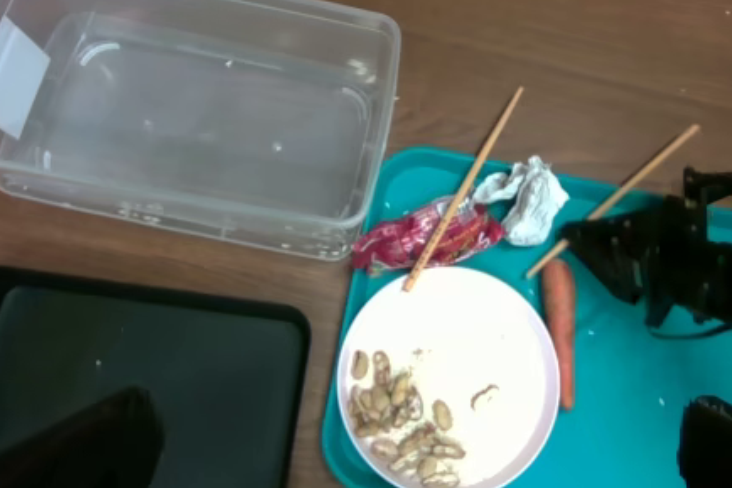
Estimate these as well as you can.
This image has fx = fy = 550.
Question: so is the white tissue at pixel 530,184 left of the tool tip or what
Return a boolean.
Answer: False

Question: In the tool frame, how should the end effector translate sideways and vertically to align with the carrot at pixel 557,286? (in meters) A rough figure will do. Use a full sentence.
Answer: To center the carrot at pixel 557,286 on the tool axis, the gripper moves 0.12m right and 0.19m down.

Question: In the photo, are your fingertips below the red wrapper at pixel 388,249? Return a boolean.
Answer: True.

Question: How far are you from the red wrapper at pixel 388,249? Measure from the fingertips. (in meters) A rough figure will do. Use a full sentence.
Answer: The red wrapper at pixel 388,249 lies roughly 0.38m from the fingertips.

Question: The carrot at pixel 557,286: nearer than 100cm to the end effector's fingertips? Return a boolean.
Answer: True

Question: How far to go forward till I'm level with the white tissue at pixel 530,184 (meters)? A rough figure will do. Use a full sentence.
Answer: In the pointing direction, the distance still to close between the jaws and the white tissue at pixel 530,184 is 0.37m.

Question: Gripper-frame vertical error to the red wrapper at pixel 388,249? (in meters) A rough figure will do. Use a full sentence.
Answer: For the arm to point straight at the red wrapper at pixel 388,249, its up/down shift in the gripper's frame is 0.16m down.

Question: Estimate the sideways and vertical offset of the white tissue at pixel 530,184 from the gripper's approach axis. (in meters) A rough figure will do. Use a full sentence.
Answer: The alignment correction needed for the white tissue at pixel 530,184 in the tool frame is 0.09m right and 0.11m down.

